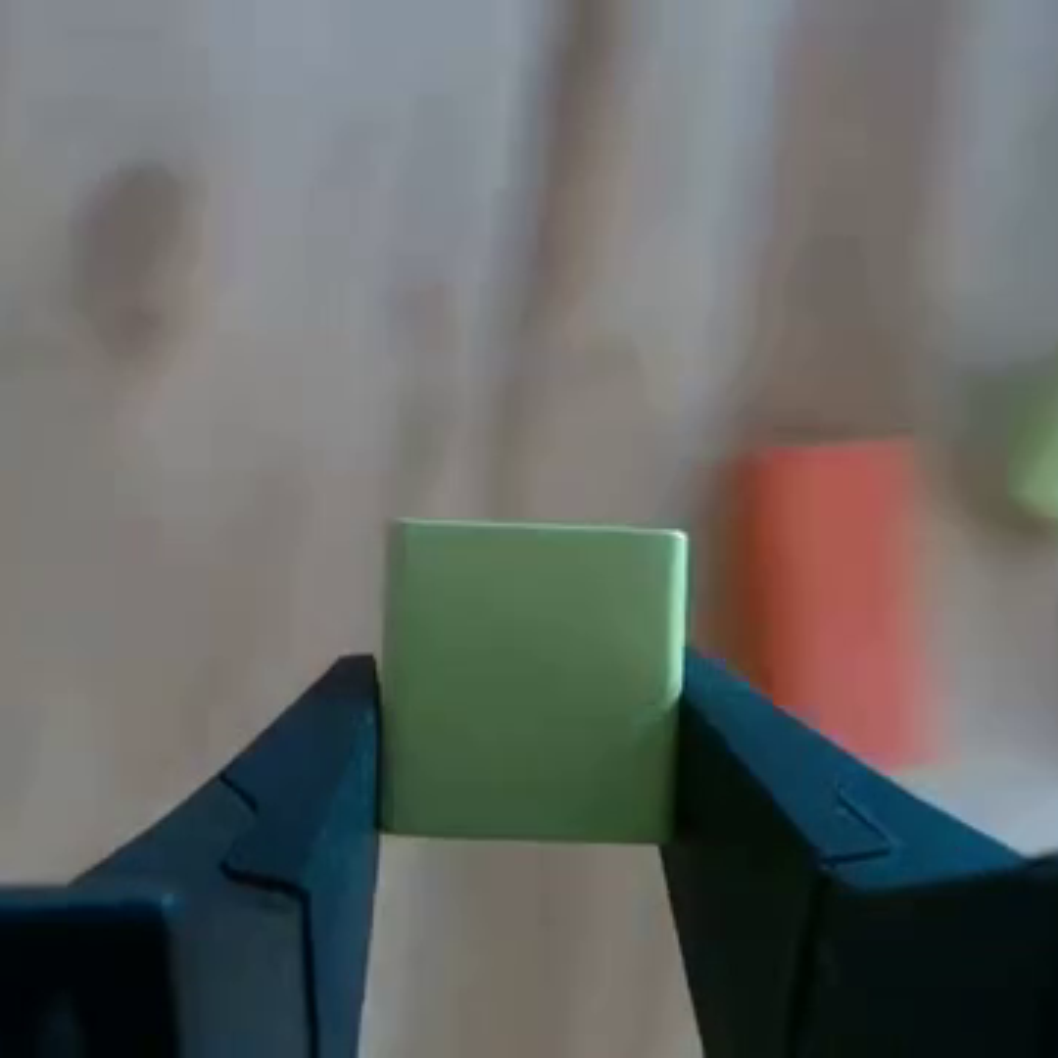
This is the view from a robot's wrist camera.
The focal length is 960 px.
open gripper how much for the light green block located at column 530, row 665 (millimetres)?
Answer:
The estimated width of the light green block located at column 530, row 665 is 28 mm.
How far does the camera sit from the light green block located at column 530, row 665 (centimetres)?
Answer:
In camera coordinates, the light green block located at column 530, row 665 has a depth of 9.0 cm.
